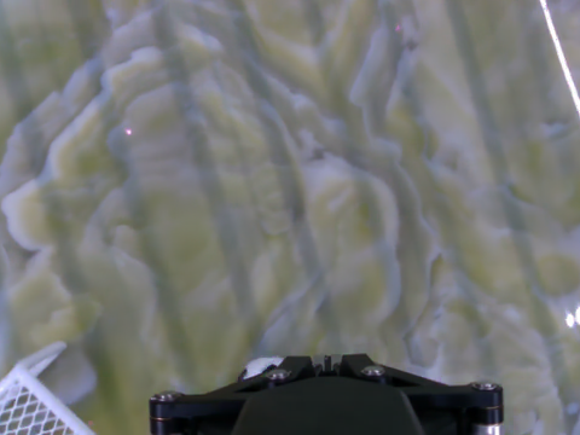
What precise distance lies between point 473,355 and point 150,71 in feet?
0.77

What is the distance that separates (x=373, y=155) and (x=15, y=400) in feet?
0.67

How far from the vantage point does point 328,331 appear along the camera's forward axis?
0.30 meters

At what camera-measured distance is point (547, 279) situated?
30.1cm

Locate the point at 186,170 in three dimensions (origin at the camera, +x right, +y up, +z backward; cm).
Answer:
(-5.5, 2.5, -29.5)

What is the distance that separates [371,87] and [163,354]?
182 millimetres

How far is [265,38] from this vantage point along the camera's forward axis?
298mm

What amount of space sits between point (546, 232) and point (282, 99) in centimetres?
16.7

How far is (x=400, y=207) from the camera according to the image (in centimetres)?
29.9

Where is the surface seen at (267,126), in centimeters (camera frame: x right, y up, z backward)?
(-1.2, 4.9, -29.8)

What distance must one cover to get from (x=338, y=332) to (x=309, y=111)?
122 millimetres

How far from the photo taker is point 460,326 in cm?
29.9

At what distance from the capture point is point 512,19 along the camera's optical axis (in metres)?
0.30

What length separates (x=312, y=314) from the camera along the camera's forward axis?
0.30 m

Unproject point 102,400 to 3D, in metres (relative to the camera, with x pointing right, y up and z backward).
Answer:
(-0.097, -0.095, -0.290)

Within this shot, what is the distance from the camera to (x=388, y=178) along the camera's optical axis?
299 mm

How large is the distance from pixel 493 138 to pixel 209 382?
0.675 feet

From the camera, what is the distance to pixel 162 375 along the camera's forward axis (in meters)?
0.29
